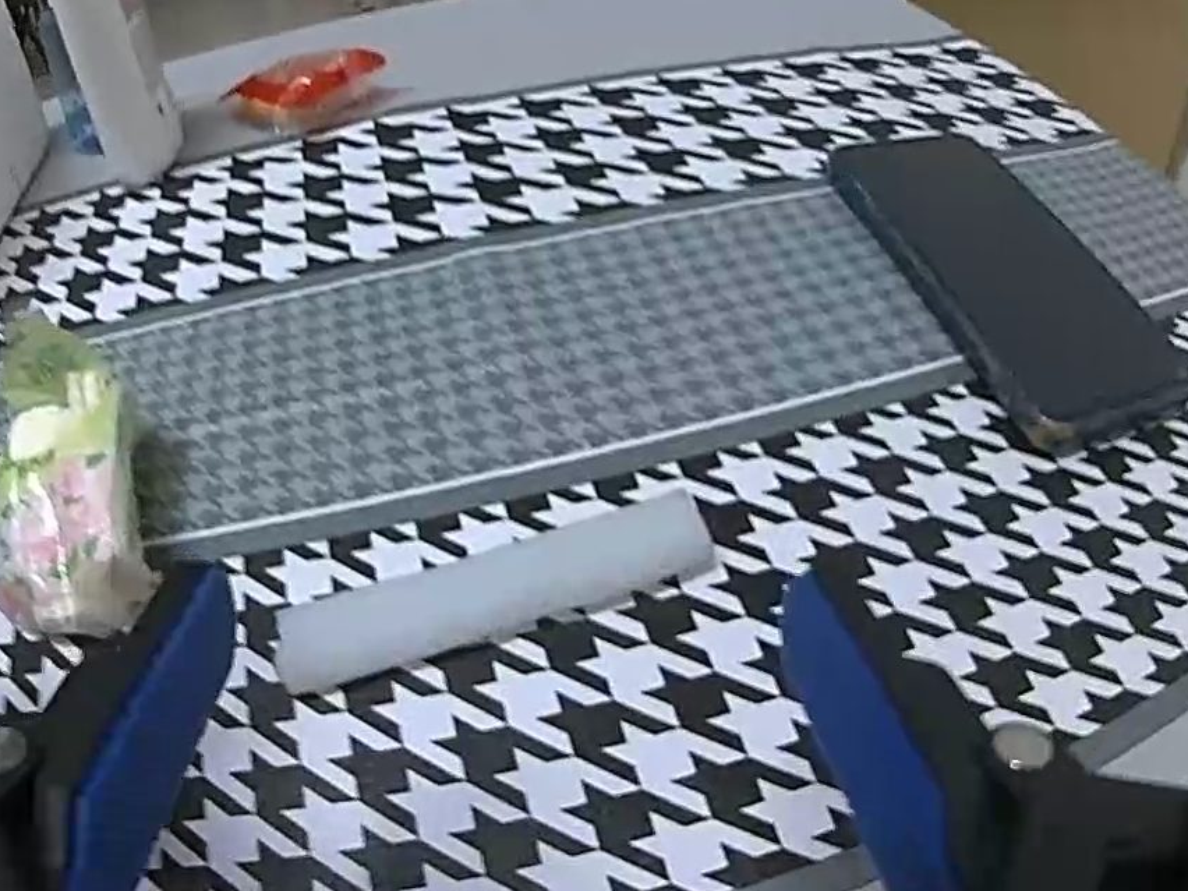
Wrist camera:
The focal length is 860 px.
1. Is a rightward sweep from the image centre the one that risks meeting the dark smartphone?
Yes
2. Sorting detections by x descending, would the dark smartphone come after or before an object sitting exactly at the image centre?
Before
